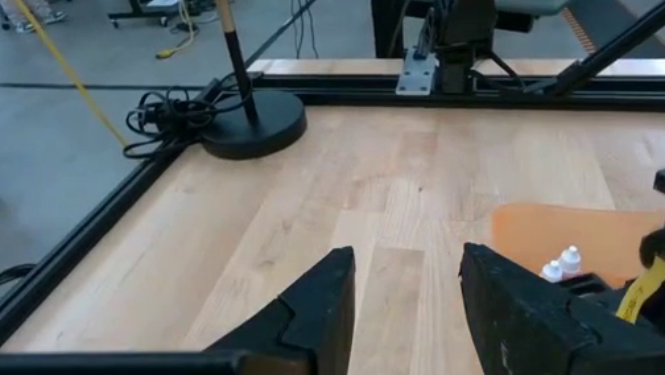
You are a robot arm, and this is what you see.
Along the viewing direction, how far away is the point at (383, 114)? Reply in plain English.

Somewhere near 62.4cm.

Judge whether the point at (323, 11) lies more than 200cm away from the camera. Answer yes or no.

Yes.

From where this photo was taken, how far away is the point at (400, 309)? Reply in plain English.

It's 35.7cm away.

